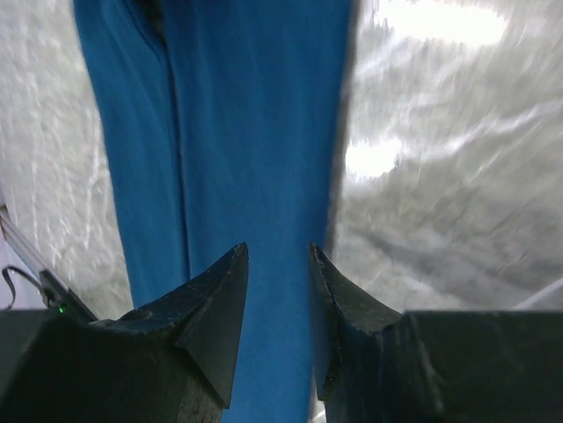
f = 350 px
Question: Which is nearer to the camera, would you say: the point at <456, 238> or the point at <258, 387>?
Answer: Between the point at <456, 238> and the point at <258, 387>, the one that comes first in depth is the point at <456, 238>.

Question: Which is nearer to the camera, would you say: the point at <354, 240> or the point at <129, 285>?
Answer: Between the point at <354, 240> and the point at <129, 285>, the one that comes first in depth is the point at <354, 240>.

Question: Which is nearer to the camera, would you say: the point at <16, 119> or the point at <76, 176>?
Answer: Between the point at <16, 119> and the point at <76, 176>, the one that comes first in depth is the point at <76, 176>.

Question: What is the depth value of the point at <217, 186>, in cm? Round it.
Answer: The z-distance from the camera to the point at <217, 186> is 21 cm.

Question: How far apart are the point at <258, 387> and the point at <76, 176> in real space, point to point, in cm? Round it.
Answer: The point at <76, 176> lies at a distance from the point at <258, 387> of about 28 cm.

